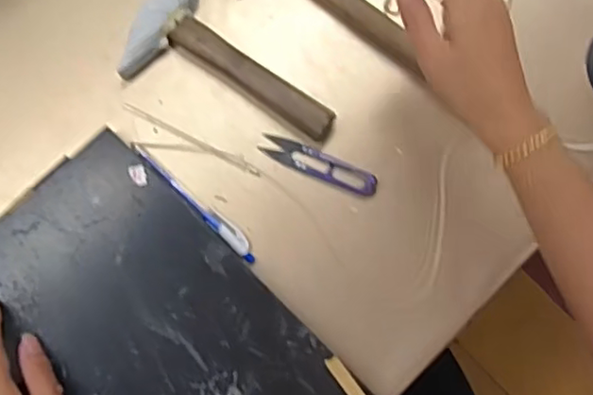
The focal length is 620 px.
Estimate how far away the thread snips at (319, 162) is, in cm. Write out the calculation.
Edge pixels: (261, 146), (375, 195)
Real span ~ 10.3 cm
Span in pixels = sqrt((375 - 261)**2 + (195 - 146)**2) = 124 px
Distance = focal length * real span / span in pixels = 620 * 10.3 / 124 = 51.5 cm
